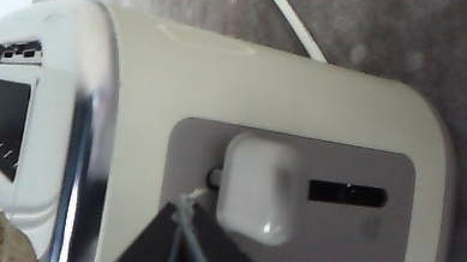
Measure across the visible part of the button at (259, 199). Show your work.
True span ≈ 3.2 cm
Edge pixels: (252, 239), (272, 139)
Span in pixels = √((272 - 252)² + (239 - 139)²) = 102 px
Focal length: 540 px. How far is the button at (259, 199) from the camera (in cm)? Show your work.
Depth = focal length × true span / span in pixels = 540 × 3.2 / 102 = 16.9 cm
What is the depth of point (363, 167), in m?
0.203
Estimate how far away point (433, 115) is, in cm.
23.6
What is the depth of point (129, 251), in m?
0.101
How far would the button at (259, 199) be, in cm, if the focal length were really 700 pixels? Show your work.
Depth = focal length × true span / span in pixels = 700 × 3.2 / 102 = 22.0 cm
